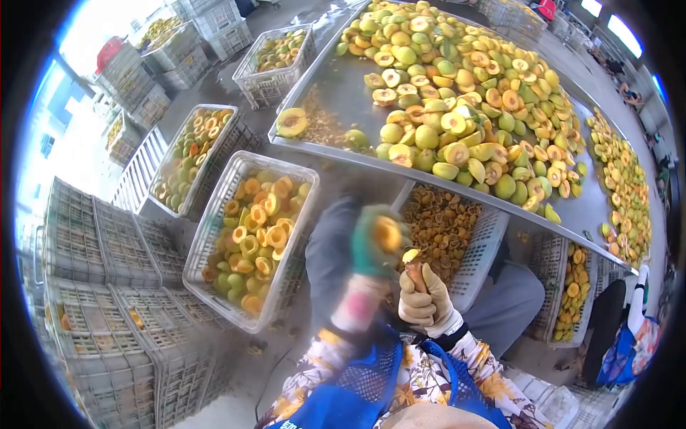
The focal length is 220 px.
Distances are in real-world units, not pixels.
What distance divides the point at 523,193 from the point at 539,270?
1.921 feet

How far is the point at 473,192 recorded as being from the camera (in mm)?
440

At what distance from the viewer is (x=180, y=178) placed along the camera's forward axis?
0.734 m

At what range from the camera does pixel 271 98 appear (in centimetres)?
103.9

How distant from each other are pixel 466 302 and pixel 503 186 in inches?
13.71

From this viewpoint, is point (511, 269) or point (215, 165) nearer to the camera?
point (511, 269)

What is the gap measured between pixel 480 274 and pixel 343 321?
1.543 feet

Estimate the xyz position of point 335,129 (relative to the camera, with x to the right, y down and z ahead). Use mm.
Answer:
(-36, -219, 529)

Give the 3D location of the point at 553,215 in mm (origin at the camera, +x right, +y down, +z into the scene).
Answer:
(572, 0, 414)

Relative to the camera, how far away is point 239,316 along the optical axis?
1.919ft

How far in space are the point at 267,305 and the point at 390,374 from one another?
43.0cm

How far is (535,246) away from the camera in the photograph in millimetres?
792

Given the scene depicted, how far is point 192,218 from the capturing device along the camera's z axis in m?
0.772

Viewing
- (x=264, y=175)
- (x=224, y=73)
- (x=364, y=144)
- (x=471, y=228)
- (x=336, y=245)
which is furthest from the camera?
(x=224, y=73)

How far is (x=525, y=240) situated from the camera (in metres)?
0.826

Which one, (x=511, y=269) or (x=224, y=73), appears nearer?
(x=511, y=269)

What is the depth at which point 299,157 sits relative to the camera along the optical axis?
1.046 m

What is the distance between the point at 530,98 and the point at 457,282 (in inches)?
28.98

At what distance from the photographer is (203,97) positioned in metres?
1.287

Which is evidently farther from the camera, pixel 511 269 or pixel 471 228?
pixel 471 228

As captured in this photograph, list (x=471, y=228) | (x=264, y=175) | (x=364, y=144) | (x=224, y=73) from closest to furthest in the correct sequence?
1. (x=364, y=144)
2. (x=264, y=175)
3. (x=471, y=228)
4. (x=224, y=73)

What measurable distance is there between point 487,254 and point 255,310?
0.783m

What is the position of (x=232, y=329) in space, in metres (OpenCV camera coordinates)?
(-0.468, 0.455, 0.701)
